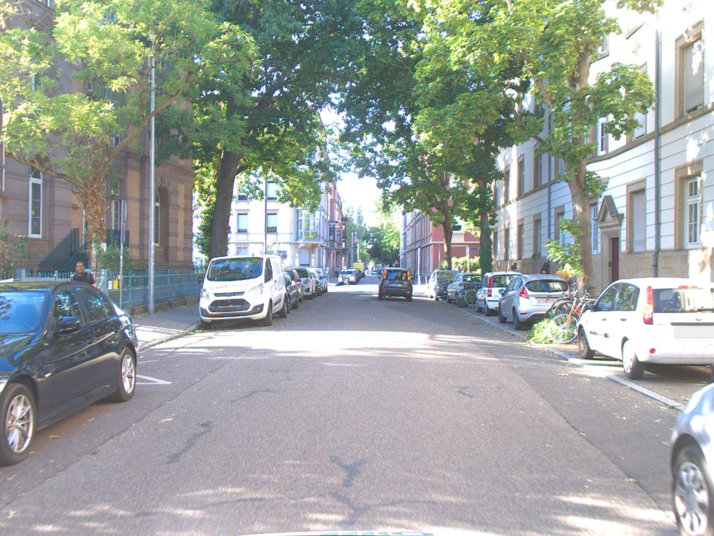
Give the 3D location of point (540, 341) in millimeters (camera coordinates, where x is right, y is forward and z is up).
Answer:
(4119, 16309, -1570)

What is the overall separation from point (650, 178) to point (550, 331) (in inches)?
261

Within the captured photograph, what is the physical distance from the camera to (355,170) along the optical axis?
164ft

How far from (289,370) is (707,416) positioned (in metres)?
7.35

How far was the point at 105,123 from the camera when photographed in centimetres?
2004

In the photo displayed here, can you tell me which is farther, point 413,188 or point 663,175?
point 413,188

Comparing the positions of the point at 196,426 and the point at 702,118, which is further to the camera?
the point at 702,118

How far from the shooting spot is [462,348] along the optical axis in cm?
1405

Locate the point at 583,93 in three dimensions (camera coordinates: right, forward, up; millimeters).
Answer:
(4935, 15837, 3628)

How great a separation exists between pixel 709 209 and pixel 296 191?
37.3 m

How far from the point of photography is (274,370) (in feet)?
35.2

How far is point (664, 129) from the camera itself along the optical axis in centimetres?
1921

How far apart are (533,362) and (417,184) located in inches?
1350

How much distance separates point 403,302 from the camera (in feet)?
105

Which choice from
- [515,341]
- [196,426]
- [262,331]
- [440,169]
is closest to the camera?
[196,426]

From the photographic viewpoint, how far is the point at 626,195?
22.2 m

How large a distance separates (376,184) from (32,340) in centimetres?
4203

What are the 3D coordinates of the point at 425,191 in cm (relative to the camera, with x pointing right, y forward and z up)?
(425, 4482, 451)

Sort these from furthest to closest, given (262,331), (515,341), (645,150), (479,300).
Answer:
(479,300) → (645,150) → (262,331) → (515,341)

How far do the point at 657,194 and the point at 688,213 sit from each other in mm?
1331

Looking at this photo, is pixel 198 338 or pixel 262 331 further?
pixel 262 331

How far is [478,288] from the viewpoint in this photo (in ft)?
100

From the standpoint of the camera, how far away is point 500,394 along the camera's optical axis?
8994 millimetres
